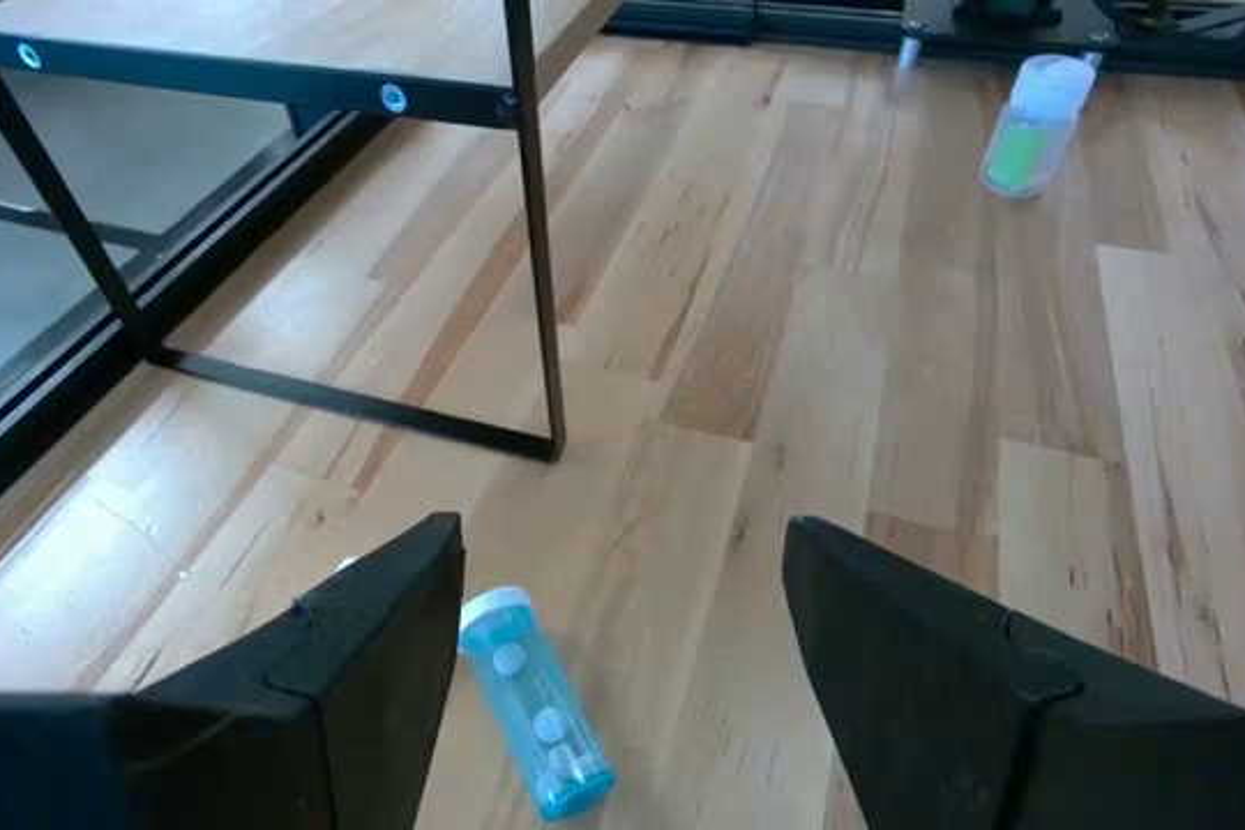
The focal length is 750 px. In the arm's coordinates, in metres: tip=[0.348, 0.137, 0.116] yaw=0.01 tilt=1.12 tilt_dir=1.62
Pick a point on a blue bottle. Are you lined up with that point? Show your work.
Blue bottle: at (570, 775)
Spot straight below the gripper: (644, 818)
Offset right in the image ≈ -0.019 m
Offset up in the image ≈ 0.007 m
Image right, in the arm's axes = (cos(yaw), sin(yaw)) = (cos(0.01), sin(0.01)) = (1.000, 0.010)
Image up, in the arm's axes = (-sin(yaw), cos(yaw)) = (-0.010, 1.000)
Move = offset right * image right + offset up * image up = -0.019 * (1.000, 0.010) + 0.007 * (-0.010, 1.000) = (-0.019, 0.007) m
Goal = tip + move = (0.348, 0.137) + (-0.019, 0.007) = (0.329, 0.144) m
Length of the move = sqrt((-0.019)^2 + 0.007^2) = 0.02025 m
Lined up (within 0.02 m)? 0.02025 >= 0.02, so no
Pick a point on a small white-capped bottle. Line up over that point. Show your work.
Small white-capped bottle: at (1057, 77)
Spot straight below the gripper: (644, 818)
Offset right in the image ≈ 0.212 m
Offset up in the image ≈ 0.296 m
Image right, in the arm's axes = (cos(yaw), sin(yaw)) = (cos(0.01), sin(0.01)) = (1.000, 0.010)
Image up, in the arm's axes = (-sin(yaw), cos(yaw)) = (-0.010, 1.000)
Move = offset right * image right + offset up * image up = 0.212 * (1.000, 0.010) + 0.296 * (-0.010, 1.000) = (0.209, 0.298) m
Goal = tip + move = (0.348, 0.137) + (0.209, 0.298) = (0.557, 0.435) m
Length of the move = sqrt(0.209^2 + 0.298^2) = 0.364 m
Lined up already (within 0.02 m)? 0.364 >= 0.02, so no
